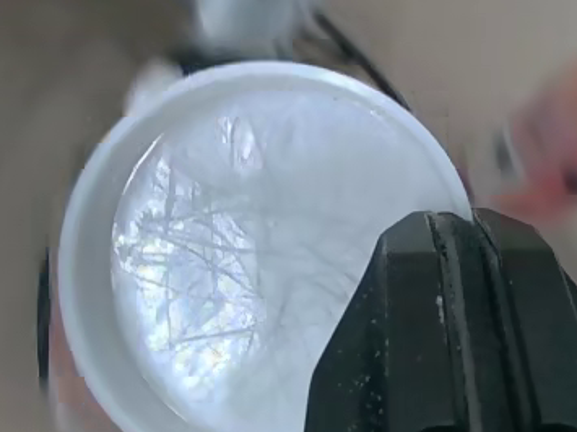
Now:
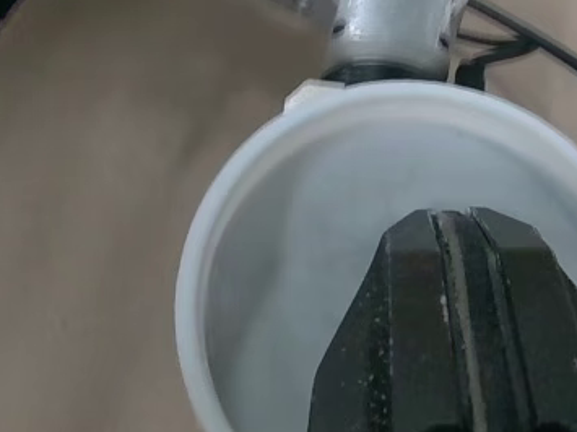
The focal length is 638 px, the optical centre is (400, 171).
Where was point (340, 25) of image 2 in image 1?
[195, 13]
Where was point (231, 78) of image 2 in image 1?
[83, 29]
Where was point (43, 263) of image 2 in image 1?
out of view
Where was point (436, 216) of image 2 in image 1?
on the gripper
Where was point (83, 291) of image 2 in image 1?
out of view
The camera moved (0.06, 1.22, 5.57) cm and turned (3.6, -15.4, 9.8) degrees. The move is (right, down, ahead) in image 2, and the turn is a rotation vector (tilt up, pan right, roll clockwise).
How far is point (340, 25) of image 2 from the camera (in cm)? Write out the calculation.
Same point in image 1: (195, 13)
Lens distortion: small
Without the rotation = (195, 13) rotated by (-3.6, 15.4, -9.8) degrees = (355, 82)
Parallax in y = 82 - 25 = 57 px
Pixels from centre = 82 - 171 = -89 px
Depth = (focal length * move down - pixels from centre * move ahead) / parallax = (638 * 1.22 - (-89) * 5.57) / 57 = (778.36 - (-495.73)) / 57 = 1274.09 / 57 = 22.4 cm
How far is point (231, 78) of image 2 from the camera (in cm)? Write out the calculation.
Same point in image 1: (83, 29)
Lens distortion: small
Without the rotation = (83, 29) rotated by (-3.6, 15.4, -9.8) degrees = (263, 118)
Parallax in y = 118 - 78 = 40 px
Pixels from centre = 118 - 171 = -53 px
Depth = (focal length * move down - pixels from centre * move ahead) / parallax = (638 * 1.22 - (-53) * 5.57) / 40 = (778.36 - (-295.21)) / 40 = 1073.57 / 40 = 26.8 cm
